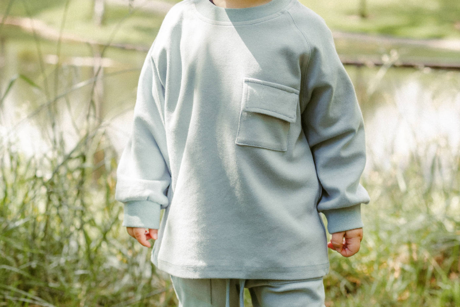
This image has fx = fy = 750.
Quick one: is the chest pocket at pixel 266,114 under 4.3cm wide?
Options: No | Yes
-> No
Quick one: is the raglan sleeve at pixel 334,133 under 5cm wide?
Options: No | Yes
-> No
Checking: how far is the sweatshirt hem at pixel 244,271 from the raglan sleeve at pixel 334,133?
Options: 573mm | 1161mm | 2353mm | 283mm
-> 283mm
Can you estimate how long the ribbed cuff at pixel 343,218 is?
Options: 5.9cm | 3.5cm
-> 5.9cm
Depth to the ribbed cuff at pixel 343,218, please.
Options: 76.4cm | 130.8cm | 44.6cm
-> 130.8cm
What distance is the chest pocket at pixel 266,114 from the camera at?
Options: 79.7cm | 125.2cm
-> 125.2cm
